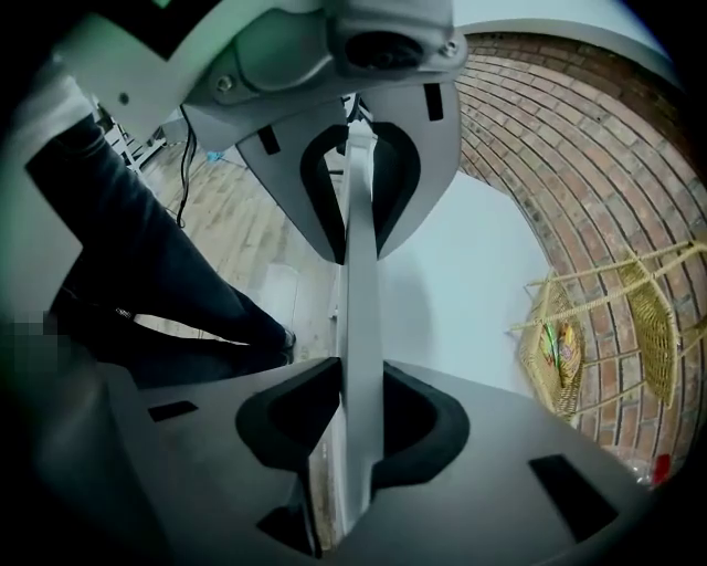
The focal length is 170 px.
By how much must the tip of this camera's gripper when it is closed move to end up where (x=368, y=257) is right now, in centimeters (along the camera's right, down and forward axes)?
(1.4, -6.9, 0.2)

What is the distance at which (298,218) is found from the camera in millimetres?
91

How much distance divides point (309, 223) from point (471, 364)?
0.23 metres

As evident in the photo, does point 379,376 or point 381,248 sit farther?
point 381,248

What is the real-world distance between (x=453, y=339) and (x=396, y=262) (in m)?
0.12

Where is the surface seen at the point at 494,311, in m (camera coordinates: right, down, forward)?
(0.206, 0.045, 0.211)

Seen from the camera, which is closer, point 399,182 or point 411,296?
point 399,182

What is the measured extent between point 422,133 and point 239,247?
119.3 cm

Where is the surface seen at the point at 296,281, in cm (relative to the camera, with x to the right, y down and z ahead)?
(-34.8, 0.0, 93.4)

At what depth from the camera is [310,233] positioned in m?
0.10

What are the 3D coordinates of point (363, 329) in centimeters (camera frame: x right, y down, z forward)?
(0.4, 2.7, 9.2)

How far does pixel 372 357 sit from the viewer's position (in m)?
0.09

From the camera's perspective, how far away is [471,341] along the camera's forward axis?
18.6cm

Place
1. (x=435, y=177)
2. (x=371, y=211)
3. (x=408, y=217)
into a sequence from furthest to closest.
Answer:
(x=371, y=211)
(x=408, y=217)
(x=435, y=177)

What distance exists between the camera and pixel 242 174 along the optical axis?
1218mm

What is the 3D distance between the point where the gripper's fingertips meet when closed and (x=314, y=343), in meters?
0.79

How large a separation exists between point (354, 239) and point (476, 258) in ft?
0.78

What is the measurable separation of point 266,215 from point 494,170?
1348 mm

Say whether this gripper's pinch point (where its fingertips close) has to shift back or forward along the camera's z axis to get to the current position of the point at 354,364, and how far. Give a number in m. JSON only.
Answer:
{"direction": "back", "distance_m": 0.024}

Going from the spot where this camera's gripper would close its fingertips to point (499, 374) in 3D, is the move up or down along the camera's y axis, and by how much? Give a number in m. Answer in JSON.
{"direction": "down", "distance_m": 0.076}

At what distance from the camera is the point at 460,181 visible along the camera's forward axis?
36.9cm

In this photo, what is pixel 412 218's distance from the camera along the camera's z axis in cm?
9.5

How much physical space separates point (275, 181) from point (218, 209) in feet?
4.89

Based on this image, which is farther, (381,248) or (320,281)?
(320,281)

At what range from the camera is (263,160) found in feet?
0.20

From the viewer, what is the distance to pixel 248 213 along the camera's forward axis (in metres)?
1.05

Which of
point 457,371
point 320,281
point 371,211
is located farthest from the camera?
point 320,281
